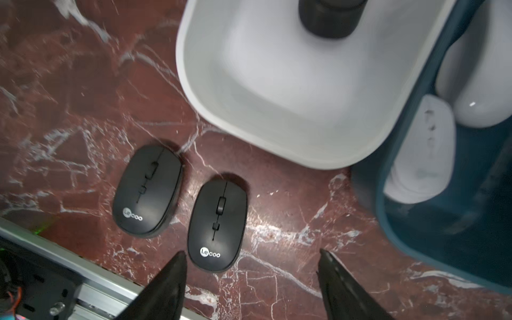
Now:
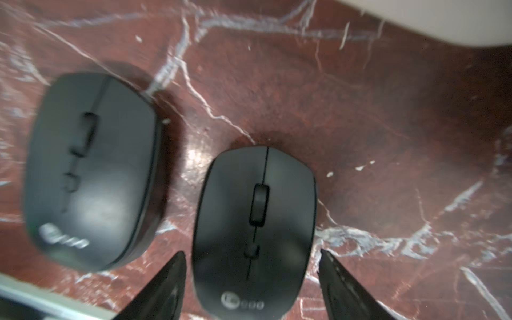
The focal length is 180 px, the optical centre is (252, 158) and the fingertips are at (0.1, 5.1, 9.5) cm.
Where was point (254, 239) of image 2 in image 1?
[217, 221]
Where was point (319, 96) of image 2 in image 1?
[251, 160]
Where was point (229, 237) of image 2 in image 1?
[206, 219]
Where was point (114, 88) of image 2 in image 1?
[165, 152]
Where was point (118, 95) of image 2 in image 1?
[167, 155]
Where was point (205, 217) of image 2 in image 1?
[196, 211]
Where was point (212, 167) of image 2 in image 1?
[202, 188]
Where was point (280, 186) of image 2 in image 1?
[231, 198]
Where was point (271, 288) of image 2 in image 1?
[224, 245]
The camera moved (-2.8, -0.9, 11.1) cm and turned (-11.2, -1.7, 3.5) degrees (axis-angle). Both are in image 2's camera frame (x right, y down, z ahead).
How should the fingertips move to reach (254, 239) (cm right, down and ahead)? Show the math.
Same point in image 1: (217, 221)
Lens distortion: small
Without the rotation = (217, 221) rotated by (11.2, 1.7, -3.5) degrees = (227, 185)
Shift in y = 185 - 239 = -54 px
Pixels from centre = 185 - 158 = 27 px
Depth = (focal length · move down - pixels from centre · move ahead) / shift = (180 · (-0.9) - 27 · 11.1) / (-54) = (-162 - 299.7) / (-54) = -461.7 / (-54) = 8.5 cm
Right of the camera ≈ 0.1 cm
Down from the camera ≈ 3.6 cm
From the fingertips = (right, down, depth) - fingertips = (0.1, 3.6, 8.5) - (0.1, 5.1, 9.5) = (0.0, -1.5, -1.0) cm
Between the fingers? maybe
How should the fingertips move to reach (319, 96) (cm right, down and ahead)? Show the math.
Same point in image 1: (251, 160)
Lens distortion: small
Without the rotation = (251, 160) rotated by (11.2, 1.7, -3.5) degrees = (255, 124)
Shift in x = 255 - 319 = -64 px
Pixels from centre = 255 - 252 = 3 px
Depth = (focal length · move right - pixels from centre · move ahead) / shift = (180 · (-2.8) - 3 · 11.1) / (-64) = (-504 - 33.3) / (-64) = -537.3 / (-64) = 8.4 cm
Right of the camera ≈ 3.1 cm
Down from the camera ≈ -2.7 cm
From the fingertips = (right, down, depth) - fingertips = (3.1, -2.7, 8.4) - (0.1, 5.1, 9.5) = (3.0, -7.8, -1.1) cm
Between the fingers? no
